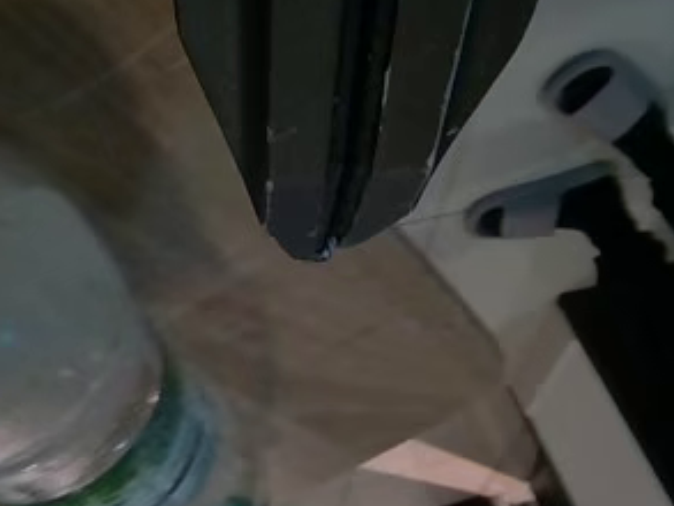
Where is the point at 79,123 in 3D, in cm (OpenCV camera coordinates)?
(-4.8, -2.4, 17.2)

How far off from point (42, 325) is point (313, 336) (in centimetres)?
13.3

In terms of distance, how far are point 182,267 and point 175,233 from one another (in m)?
0.01

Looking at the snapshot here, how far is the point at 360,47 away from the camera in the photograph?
7.7 centimetres

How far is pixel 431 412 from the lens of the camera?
1.098 feet

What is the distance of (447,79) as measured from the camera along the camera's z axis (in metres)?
0.08

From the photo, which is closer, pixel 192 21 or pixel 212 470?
pixel 192 21

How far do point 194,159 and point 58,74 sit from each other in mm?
36

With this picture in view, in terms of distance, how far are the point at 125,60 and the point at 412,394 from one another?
183mm

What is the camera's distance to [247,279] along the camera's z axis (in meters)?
0.23

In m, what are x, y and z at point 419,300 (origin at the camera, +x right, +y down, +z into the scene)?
(0.023, 0.014, 0.268)

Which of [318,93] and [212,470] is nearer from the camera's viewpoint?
[318,93]

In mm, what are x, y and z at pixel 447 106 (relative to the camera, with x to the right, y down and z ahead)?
(10, -13, 86)

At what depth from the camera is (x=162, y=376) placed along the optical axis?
0.17 meters

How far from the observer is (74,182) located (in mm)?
183

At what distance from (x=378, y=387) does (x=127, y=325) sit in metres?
0.16

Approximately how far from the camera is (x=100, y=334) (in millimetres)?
145

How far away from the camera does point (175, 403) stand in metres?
0.18

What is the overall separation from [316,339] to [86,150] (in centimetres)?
10.7

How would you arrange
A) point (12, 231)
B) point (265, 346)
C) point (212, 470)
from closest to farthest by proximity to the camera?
point (12, 231) < point (212, 470) < point (265, 346)

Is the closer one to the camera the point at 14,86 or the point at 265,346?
the point at 14,86

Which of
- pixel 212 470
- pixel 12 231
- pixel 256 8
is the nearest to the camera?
pixel 256 8

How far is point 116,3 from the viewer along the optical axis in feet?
0.51
